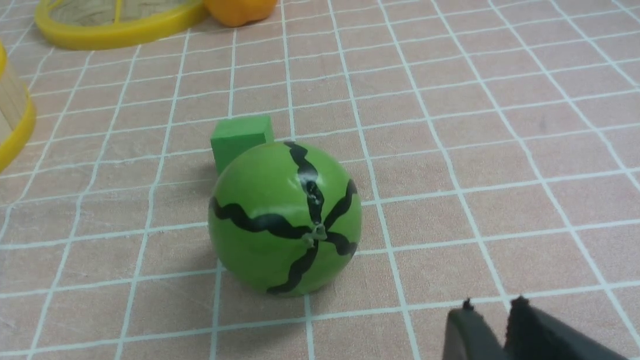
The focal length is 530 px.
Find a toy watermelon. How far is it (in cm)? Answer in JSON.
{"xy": [284, 219], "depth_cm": 23.2}
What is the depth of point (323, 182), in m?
0.239
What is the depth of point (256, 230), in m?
0.234
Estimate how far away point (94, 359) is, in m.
0.275
